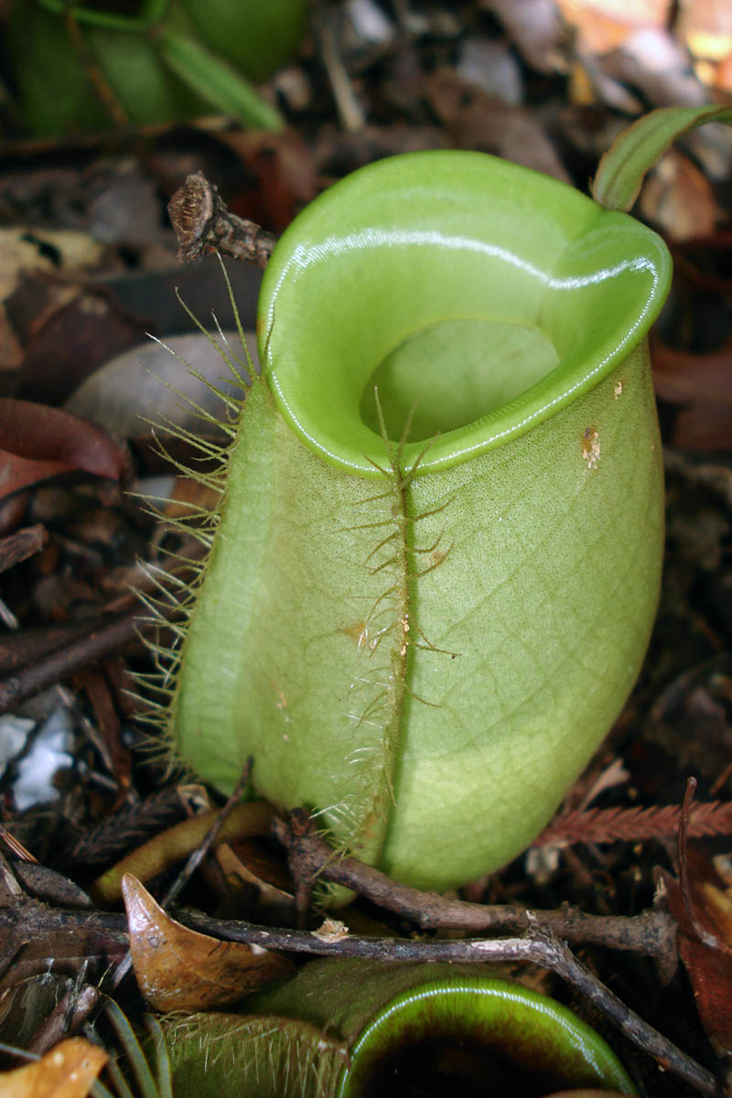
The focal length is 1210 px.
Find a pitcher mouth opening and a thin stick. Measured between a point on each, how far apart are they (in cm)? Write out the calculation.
Pitcher mouth opening: at (446, 308), depth ≈ 12.7 cm
Thin stick: at (463, 911), depth ≈ 12.7 cm
Gap in the image plane ≈ 6.4 cm
Depth gap = 12.7 - 12.7 = 0.0 cm
Total distance = sqrt(gap in the image plane^2 + depth gap^2) = sqrt(6.4^2 + 0.0^2) = 6.4 cm
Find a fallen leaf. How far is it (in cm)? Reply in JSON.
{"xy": [161, 384], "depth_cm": 16.0}
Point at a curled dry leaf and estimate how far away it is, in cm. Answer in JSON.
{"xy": [190, 959], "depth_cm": 11.8}
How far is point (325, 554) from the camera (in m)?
0.12
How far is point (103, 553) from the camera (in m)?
0.16
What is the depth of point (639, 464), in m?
0.12
